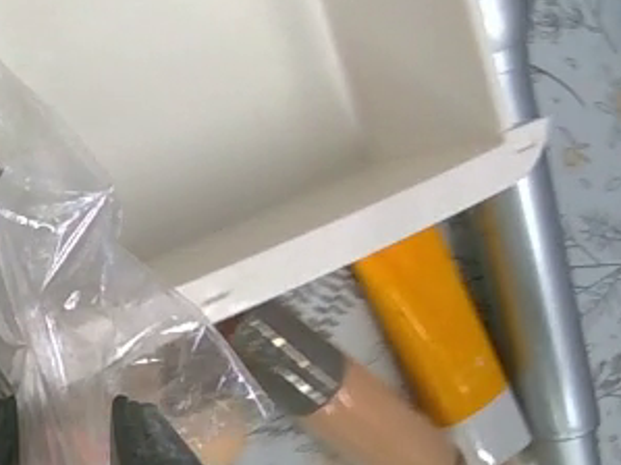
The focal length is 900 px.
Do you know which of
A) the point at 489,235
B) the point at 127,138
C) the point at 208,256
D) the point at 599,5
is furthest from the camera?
the point at 599,5

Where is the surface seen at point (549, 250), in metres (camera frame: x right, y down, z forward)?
(0.090, 0.008, 0.382)

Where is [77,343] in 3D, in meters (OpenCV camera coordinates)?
(-0.036, 0.017, 0.136)

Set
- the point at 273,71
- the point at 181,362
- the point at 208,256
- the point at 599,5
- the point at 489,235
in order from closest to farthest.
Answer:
the point at 181,362 → the point at 208,256 → the point at 273,71 → the point at 489,235 → the point at 599,5

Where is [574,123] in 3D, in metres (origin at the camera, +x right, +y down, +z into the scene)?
(0.112, -0.047, 0.441)

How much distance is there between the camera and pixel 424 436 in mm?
350

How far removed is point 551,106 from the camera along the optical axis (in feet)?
1.420

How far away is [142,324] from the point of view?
142 mm

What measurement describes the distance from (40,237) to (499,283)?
0.281 m

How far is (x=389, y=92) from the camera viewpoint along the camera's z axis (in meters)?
0.343

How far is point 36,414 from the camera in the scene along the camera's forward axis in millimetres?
135

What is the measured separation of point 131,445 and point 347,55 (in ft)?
0.859

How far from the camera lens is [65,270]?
132 mm

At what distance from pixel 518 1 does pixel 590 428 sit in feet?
0.570

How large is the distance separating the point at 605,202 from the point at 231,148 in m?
0.195

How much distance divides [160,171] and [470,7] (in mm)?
113

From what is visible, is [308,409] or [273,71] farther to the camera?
[273,71]

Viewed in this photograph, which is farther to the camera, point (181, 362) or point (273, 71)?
point (273, 71)

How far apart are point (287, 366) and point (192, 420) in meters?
0.162

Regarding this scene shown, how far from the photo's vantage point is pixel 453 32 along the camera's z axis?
31.2cm

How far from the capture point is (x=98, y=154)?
0.307m

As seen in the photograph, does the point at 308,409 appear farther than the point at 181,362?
Yes

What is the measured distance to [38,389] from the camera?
134 millimetres
